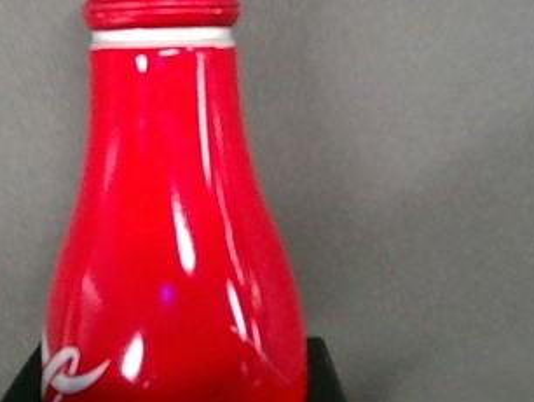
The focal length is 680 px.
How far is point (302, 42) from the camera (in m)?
0.15
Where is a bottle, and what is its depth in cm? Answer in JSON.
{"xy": [171, 334], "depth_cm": 10.9}
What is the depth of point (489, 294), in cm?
16.4
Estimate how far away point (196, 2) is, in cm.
11.3
